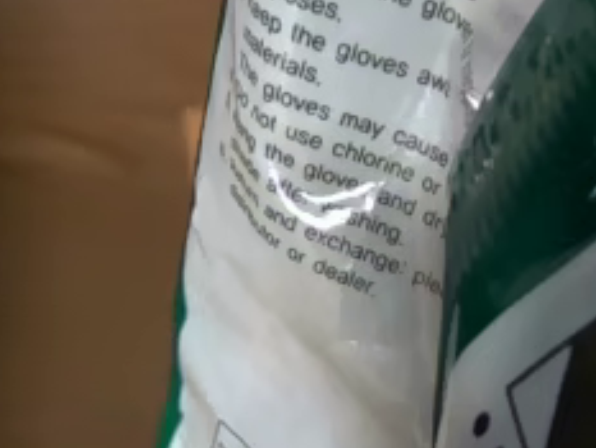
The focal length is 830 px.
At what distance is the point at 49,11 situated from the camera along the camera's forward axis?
355 mm

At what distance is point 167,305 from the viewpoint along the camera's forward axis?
0.320 m

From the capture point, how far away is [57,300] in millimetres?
342

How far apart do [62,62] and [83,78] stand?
0.038ft

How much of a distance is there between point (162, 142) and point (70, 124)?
4.2cm

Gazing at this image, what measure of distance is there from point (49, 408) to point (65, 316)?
0.035 meters

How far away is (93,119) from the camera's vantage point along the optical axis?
0.341 m

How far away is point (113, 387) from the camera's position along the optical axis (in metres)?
0.328

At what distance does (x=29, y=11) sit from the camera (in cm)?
35.9

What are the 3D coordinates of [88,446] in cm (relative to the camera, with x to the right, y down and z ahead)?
(-7.5, 8.3, 33.2)

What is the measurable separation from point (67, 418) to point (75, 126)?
110 millimetres

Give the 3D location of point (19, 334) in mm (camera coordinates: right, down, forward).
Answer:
(-103, 42, 349)

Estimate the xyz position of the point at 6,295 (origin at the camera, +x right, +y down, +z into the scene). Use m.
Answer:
(-0.108, 0.028, 0.354)

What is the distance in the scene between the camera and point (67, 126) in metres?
0.347

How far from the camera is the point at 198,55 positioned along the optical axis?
1.056 feet

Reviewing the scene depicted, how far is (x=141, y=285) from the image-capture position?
0.326 m
